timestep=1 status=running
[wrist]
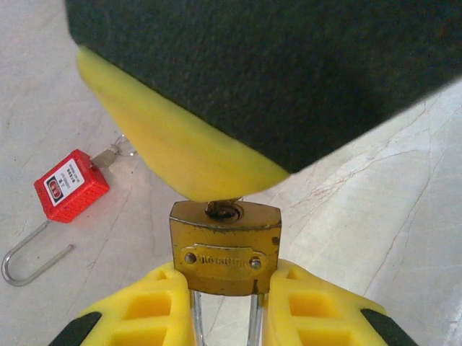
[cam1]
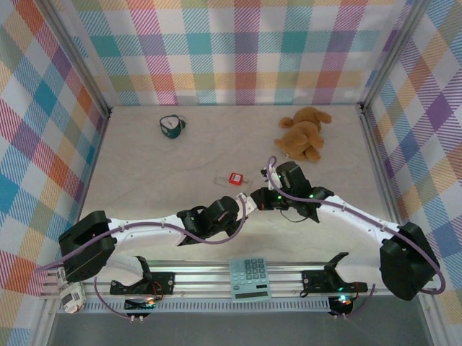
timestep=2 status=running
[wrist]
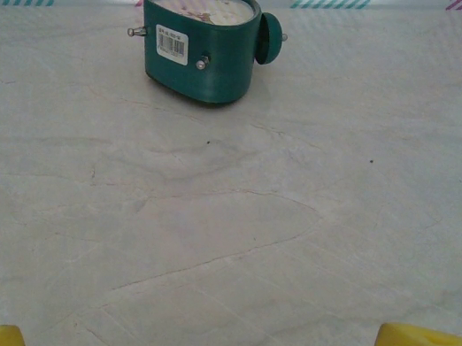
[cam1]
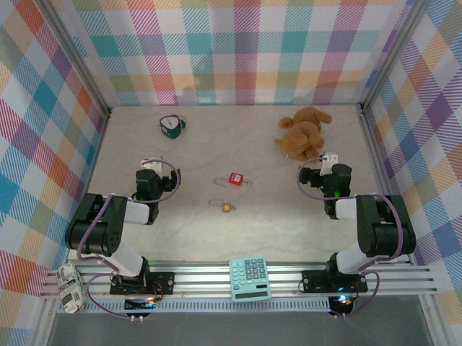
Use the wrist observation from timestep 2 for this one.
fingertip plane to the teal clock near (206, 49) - 7.1 inches
